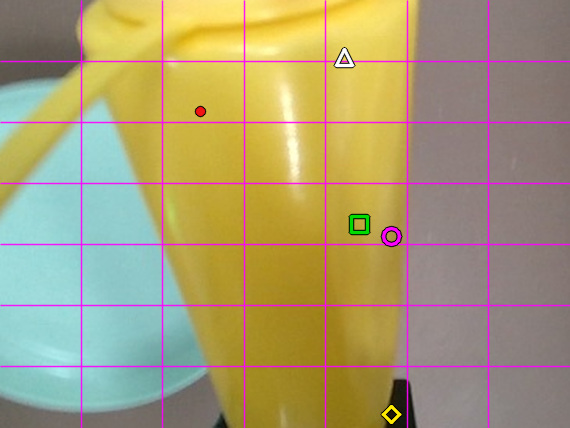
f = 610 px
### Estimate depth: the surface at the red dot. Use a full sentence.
The distance from the camera to the surface at the red dot is 7.4 cm.

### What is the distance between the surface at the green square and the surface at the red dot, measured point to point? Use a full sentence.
The surface at the green square and the surface at the red dot are 2.9 cm apart.

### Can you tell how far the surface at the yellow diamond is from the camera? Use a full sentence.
The distance between the lens and the surface at the yellow diamond is 13.5 cm.

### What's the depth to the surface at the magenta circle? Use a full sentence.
In this image, the depth of the surface at the magenta circle is roughly 9.7 cm.

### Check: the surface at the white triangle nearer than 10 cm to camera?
Yes.

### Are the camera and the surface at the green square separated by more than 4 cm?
Yes.

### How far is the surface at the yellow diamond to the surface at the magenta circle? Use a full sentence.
The 3D distance between the surface at the yellow diamond and the surface at the magenta circle comes to 5.7 cm.

